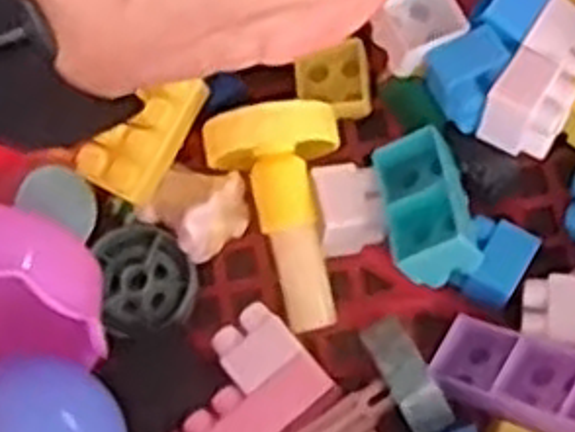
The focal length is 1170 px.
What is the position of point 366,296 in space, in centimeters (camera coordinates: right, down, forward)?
(2.7, 2.7, 39.7)

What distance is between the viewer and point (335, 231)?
0.381 metres

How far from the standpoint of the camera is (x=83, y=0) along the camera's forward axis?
20.8 centimetres

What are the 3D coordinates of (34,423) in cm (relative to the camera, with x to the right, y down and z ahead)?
(-7.6, 6.2, 35.3)

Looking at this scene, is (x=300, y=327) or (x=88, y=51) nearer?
(x=88, y=51)

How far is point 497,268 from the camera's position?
377 mm

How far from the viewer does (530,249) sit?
37.9 centimetres

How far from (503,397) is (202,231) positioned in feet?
0.360

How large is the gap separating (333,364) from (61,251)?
97 mm

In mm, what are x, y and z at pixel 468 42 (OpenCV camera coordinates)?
(58, -56, 372)

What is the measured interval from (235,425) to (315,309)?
47 millimetres

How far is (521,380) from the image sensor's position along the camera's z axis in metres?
0.369

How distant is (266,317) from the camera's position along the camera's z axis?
0.374m

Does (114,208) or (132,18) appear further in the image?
(114,208)

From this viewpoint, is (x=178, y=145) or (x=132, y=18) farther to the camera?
(x=178, y=145)

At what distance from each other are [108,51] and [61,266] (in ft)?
0.525

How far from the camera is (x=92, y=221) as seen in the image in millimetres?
389

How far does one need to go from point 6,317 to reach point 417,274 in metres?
0.137

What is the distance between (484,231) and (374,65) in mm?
67

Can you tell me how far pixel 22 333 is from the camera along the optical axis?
0.394 m

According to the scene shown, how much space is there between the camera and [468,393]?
36.3 centimetres
